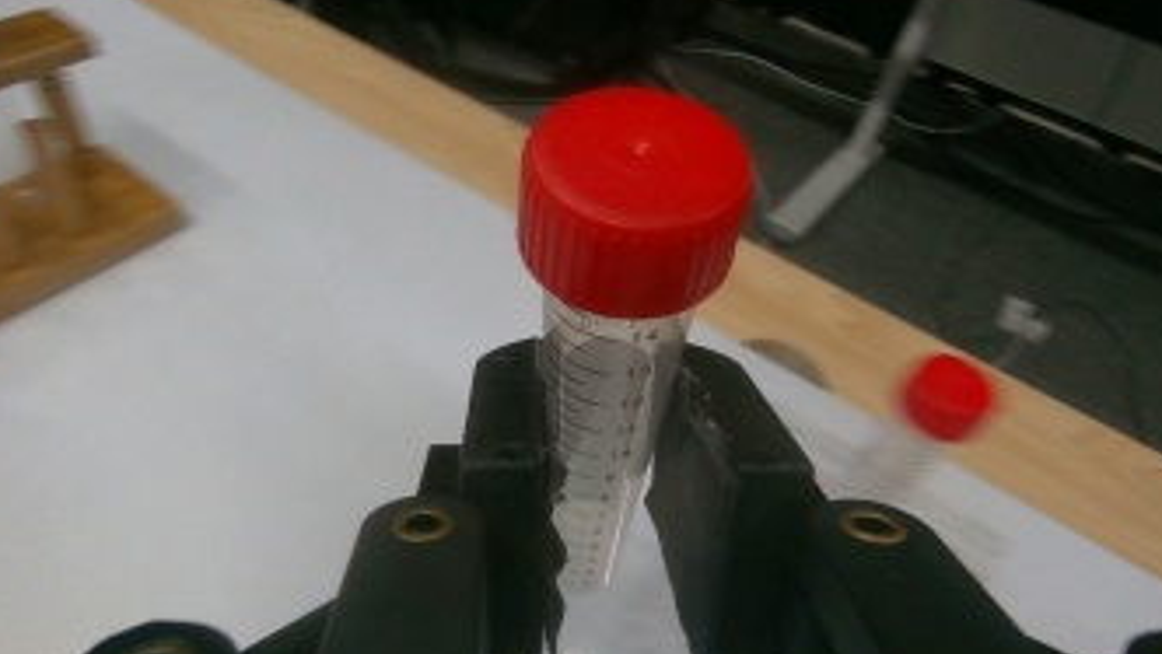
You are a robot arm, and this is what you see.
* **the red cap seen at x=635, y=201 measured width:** 1.7cm
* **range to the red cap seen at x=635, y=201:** 5.5cm
